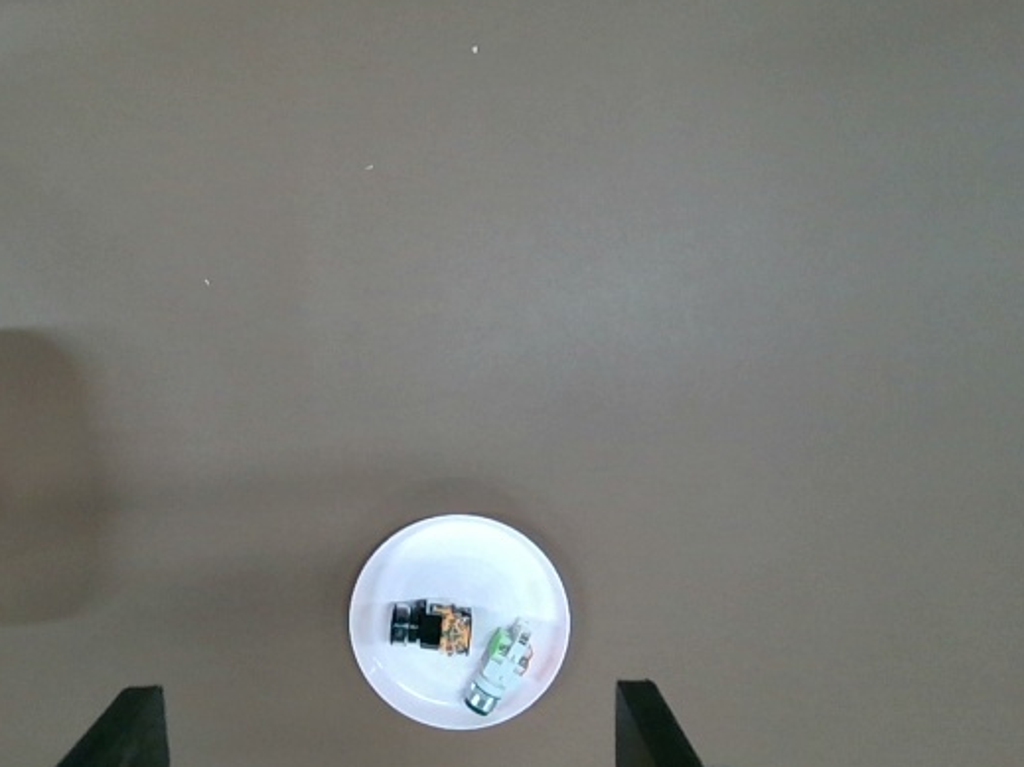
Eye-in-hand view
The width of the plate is 0.18 m.
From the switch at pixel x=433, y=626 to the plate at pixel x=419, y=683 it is 0.06 m.
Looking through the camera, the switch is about 0.63 m away.
